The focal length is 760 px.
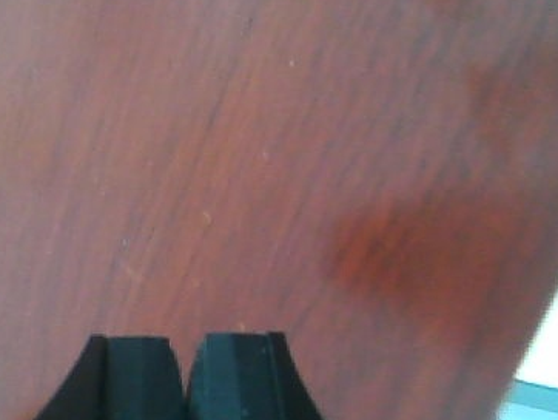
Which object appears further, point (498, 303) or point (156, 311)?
point (156, 311)

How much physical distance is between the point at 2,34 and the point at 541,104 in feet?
0.432

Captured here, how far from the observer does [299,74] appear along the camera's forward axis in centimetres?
16.0

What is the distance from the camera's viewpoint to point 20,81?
0.194 metres

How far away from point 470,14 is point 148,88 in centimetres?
7.3

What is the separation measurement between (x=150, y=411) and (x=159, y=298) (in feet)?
0.320

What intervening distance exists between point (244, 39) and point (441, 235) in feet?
0.190

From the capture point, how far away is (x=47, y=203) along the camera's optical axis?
19.7 centimetres

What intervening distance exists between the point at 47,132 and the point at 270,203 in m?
0.066

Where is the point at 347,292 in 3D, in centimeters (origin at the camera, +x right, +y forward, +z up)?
(1.5, 16.7, -1.8)

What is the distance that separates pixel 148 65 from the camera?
17.7cm

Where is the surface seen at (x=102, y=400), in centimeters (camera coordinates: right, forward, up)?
(-2.2, 9.2, -2.3)

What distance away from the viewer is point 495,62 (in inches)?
5.84

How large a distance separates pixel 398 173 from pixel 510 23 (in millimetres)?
34

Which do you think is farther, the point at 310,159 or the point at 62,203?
the point at 62,203

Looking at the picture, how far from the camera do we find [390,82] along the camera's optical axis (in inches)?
6.08

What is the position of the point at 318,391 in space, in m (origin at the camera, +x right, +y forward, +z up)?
(0.009, 0.174, -0.040)

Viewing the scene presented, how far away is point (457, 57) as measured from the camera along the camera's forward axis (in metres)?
0.150

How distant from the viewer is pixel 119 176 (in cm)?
18.6

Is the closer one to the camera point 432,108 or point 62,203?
point 432,108

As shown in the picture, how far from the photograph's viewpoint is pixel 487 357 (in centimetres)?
16.3
